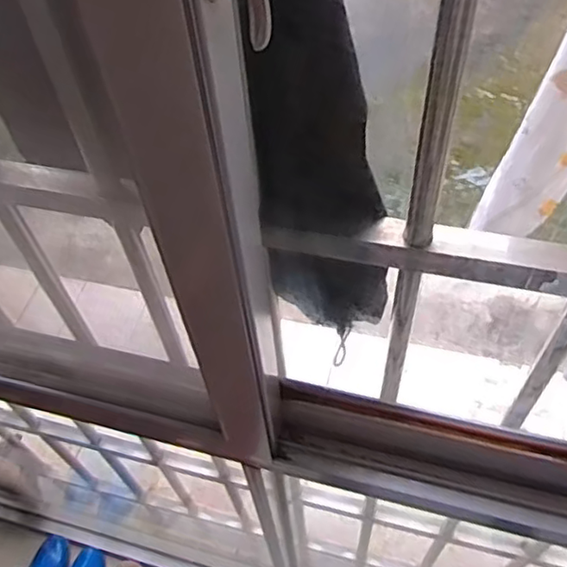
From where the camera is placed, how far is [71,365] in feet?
1.930

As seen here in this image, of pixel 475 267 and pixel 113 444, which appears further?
pixel 113 444

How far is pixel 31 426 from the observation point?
3.419 feet

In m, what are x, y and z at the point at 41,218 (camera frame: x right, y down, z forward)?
(-0.801, -0.215, 1.996)

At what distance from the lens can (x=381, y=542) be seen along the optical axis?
149.2 cm

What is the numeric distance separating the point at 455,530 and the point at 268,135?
781mm

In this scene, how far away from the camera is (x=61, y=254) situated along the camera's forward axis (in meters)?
2.032

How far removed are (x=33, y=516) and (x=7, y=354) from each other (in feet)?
3.523

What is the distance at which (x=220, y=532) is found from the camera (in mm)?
1440

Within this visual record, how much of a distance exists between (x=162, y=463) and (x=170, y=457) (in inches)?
0.67

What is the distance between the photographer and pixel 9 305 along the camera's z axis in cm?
181.5

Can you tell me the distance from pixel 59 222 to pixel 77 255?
123 millimetres

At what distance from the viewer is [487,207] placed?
55.6 cm

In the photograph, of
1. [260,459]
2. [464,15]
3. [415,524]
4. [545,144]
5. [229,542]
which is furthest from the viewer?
[229,542]

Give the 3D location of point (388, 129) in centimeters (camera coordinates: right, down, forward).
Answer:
(40.3, -59.1, 235.9)

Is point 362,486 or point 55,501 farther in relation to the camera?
point 55,501

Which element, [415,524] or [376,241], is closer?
[376,241]

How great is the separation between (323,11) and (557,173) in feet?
0.898

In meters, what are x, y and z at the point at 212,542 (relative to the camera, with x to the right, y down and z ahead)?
(-0.166, 0.602, 1.446)

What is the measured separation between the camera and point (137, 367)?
0.629 meters

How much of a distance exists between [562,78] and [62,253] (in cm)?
184.3

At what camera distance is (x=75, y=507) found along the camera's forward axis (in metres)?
1.496

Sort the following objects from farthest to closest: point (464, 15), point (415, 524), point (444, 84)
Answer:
point (415, 524) → point (444, 84) → point (464, 15)
